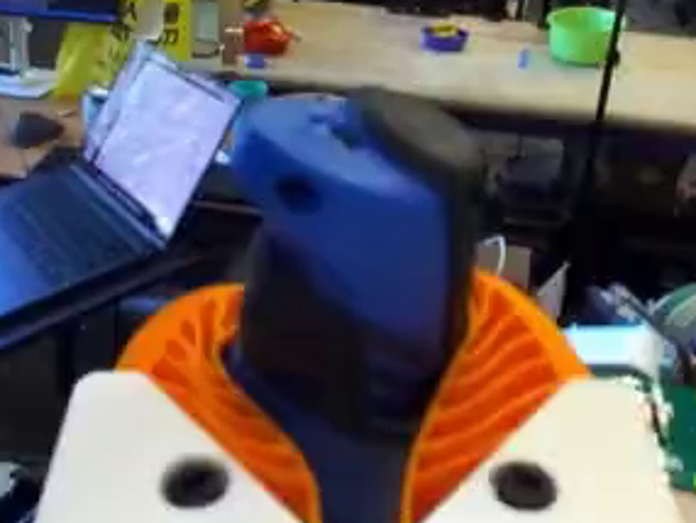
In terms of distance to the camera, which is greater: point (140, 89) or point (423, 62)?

point (423, 62)

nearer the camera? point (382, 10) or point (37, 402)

point (37, 402)

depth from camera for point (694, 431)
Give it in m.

0.86 m

